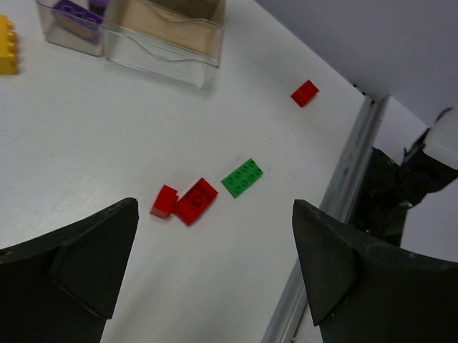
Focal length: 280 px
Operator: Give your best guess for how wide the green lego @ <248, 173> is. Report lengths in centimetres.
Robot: 3.1
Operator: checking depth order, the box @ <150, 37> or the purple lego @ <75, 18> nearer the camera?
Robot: purple lego
